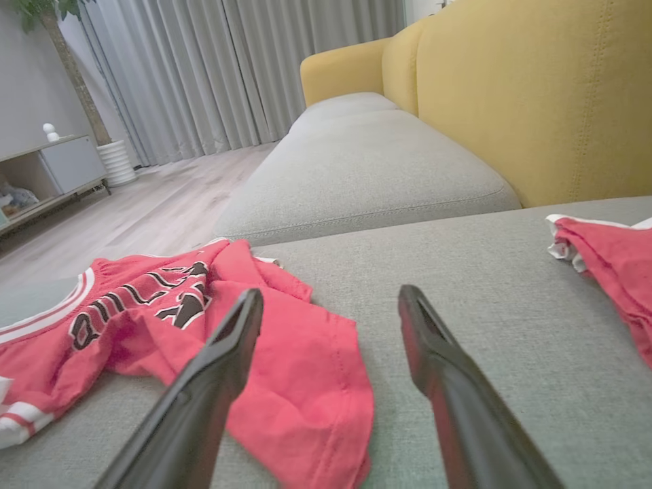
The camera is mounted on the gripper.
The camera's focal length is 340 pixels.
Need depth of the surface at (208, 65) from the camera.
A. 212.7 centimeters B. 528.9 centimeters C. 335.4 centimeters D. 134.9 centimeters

C

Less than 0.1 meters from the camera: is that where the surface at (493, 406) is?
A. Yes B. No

A

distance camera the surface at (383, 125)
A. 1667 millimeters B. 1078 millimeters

B

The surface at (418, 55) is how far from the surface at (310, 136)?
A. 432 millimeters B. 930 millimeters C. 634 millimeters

C

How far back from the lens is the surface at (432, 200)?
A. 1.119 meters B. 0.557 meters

B

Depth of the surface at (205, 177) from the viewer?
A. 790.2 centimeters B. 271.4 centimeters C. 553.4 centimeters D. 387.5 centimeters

B

